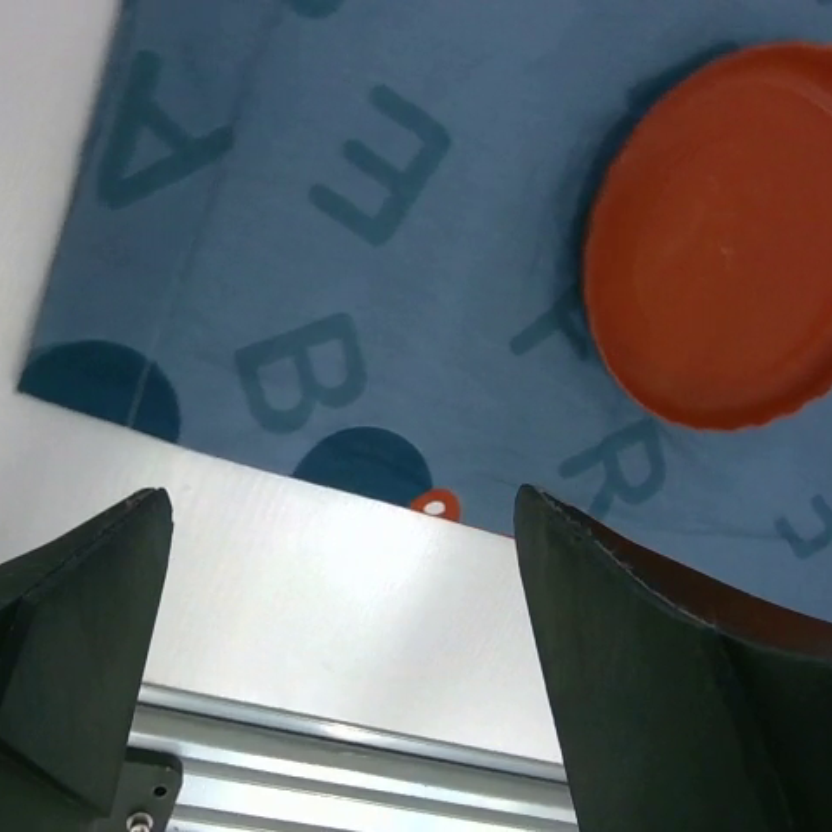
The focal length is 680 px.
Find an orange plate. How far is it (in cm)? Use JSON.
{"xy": [734, 269], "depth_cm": 33.0}
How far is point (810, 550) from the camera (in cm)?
39.0
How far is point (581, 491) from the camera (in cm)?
35.1
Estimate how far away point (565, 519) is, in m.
0.119
